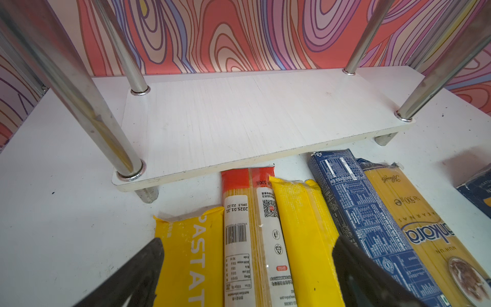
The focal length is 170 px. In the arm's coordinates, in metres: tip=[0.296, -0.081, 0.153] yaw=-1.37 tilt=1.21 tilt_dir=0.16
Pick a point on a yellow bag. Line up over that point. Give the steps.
Yellow bag: at (311, 233)
Spot straight below the gripper: (234, 282)
Error right in the picture ≈ 0.094 m
Error up in the picture ≈ 0.046 m
Picture right, in the arm's axes = (cos(yaw), sin(yaw)) = (cos(-1.37), sin(-1.37)) = (0.199, -0.980)
Picture up, in the arm's axes = (-sin(yaw), cos(yaw)) = (0.980, 0.199)
Move = error right · picture right + error up · picture up = 0.094 · (0.199, -0.980) + 0.046 · (0.980, 0.199) = (0.064, -0.083) m
Target = tip + move = (0.296, -0.081) + (0.064, -0.083) = (0.360, -0.164) m
Distance to move = √(0.064² + (-0.083)²) = 0.105 m
Lined up to begin with (within 0.02 m)? 0.105 ≥ 0.02, so no
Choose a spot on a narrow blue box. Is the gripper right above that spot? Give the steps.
Narrow blue box: at (364, 220)
Spot straight below the gripper: (234, 282)
Error right in the picture ≈ 0.167 m
Error up in the picture ≈ 0.061 m
Picture right, in the arm's axes = (cos(yaw), sin(yaw)) = (cos(-1.37), sin(-1.37)) = (0.199, -0.980)
Picture up, in the arm's axes = (-sin(yaw), cos(yaw)) = (0.980, 0.199)
Move = error right · picture right + error up · picture up = 0.167 · (0.199, -0.980) + 0.061 · (0.980, 0.199) = (0.093, -0.152) m
Target = tip + move = (0.296, -0.081) + (0.093, -0.152) = (0.389, -0.233) m
Distance to move = √(0.093² + (-0.152)²) = 0.178 m
Lined up (within 0.02 m)? 0.178 ≥ 0.02, so no
